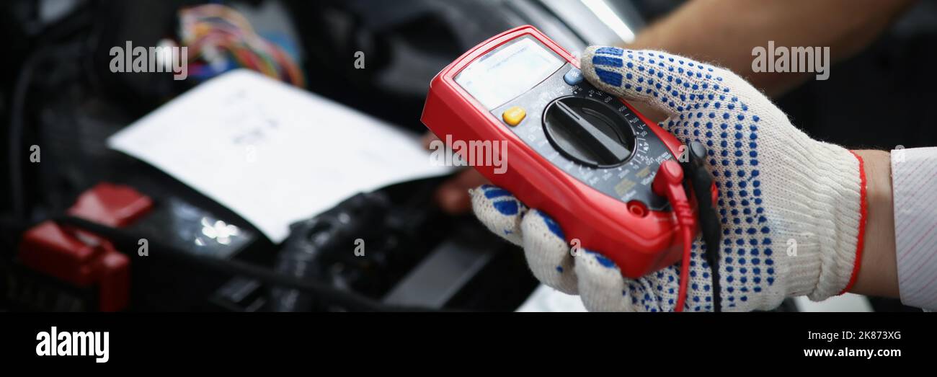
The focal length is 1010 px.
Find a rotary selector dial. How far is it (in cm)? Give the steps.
Pixel: (589, 131)
Edges: (544, 112), (633, 151)
Apparent size = √((633 - 544)² + (151 - 112)²) = 97 px
Physical size ≈ 4.9 cm
Depth = focal length × physical size / apparent size = 1010 × 4.9 / 97 = 51.0 cm
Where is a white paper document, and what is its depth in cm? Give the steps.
Pixel: (271, 149)
Edges: (113, 135), (448, 169)
Apparent size = √((448 - 113)² + (169 - 135)²) = 337 px
Physical size ≈ 24.0 cm
Depth = focal length × physical size / apparent size = 1010 × 24.0 / 337 = 71.9 cm
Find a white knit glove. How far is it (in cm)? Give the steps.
Pixel: (752, 182)
Edges: (471, 190), (862, 205)
Apparent size = √((862 - 471)² + (205 - 190)²) = 391 px
Physical size ≈ 20.0 cm
Depth = focal length × physical size / apparent size = 1010 × 20.0 / 391 = 51.7 cm
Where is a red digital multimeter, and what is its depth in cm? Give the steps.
Pixel: (564, 147)
Edges: (459, 58), (687, 252)
Apparent size = √((687 - 459)² + (252 - 58)²) = 299 px
Physical size ≈ 14.9 cm
Depth = focal length × physical size / apparent size = 1010 × 14.9 / 299 = 50.3 cm
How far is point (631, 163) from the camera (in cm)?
50.1
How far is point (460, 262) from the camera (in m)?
0.635
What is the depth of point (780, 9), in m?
0.666
